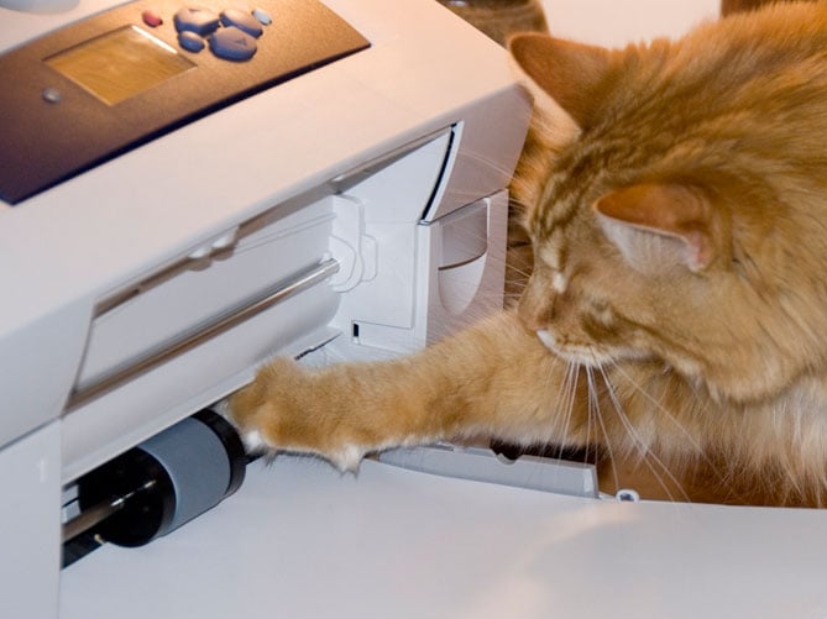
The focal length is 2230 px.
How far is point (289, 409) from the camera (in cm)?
87.7
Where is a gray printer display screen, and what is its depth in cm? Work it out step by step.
Pixel: (120, 63)
Opposite edges: (45, 62), (193, 63)
Apparent size = √((193 − 45)² + (63 − 62)²) = 148 px
Actual size ≈ 5.3 cm
Distance = focal length × actual size / apparent size = 2230 × 5.3 / 148 = 79.9 cm
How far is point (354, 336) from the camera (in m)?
0.94
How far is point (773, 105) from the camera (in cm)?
84.5
